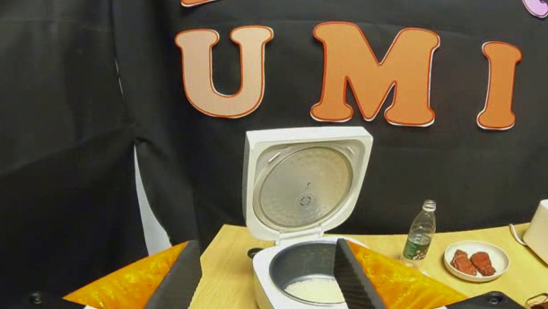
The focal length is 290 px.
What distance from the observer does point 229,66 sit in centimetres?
78.4

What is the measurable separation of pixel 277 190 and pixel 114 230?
0.661 meters

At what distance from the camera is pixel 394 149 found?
0.767 metres

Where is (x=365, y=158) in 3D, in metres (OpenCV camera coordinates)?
(0.164, 0.011, 0.496)

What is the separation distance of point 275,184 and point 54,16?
30.24 inches

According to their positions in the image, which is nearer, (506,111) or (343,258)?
(343,258)

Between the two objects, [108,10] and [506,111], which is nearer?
[506,111]

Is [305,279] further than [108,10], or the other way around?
[108,10]

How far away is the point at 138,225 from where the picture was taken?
0.960m

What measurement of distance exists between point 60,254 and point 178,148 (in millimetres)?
574

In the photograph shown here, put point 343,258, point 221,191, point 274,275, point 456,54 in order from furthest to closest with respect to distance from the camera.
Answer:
1. point 221,191
2. point 456,54
3. point 274,275
4. point 343,258

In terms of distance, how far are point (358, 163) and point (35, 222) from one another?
0.739 m

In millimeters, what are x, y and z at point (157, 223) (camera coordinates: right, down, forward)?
(-459, 320, 1047)

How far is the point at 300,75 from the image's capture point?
2.461ft

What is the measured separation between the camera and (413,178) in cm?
78.3

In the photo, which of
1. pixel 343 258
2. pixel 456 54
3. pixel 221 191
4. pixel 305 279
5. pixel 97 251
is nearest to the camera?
pixel 343 258

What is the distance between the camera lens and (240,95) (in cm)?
80.5

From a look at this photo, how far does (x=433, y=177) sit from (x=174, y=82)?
88.2cm

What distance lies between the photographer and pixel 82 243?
0.650m

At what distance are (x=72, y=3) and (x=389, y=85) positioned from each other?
976mm

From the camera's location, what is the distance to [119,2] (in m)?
0.766

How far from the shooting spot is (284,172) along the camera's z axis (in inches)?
18.13

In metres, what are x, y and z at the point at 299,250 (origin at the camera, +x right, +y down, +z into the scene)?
(0.048, 0.205, 0.511)
